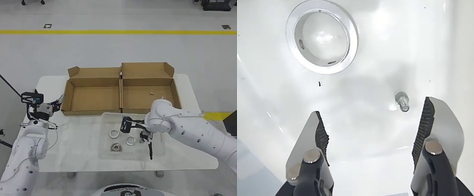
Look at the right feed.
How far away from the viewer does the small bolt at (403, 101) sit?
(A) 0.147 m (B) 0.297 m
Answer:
(A)
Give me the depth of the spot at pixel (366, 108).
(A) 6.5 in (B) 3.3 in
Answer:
(A)
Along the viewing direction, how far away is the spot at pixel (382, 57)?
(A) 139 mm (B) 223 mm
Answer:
(A)
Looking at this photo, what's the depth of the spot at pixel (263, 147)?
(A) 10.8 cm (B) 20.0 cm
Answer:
(B)
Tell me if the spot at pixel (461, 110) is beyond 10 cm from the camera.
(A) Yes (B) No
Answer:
(A)
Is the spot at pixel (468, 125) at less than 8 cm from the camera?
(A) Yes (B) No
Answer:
(B)
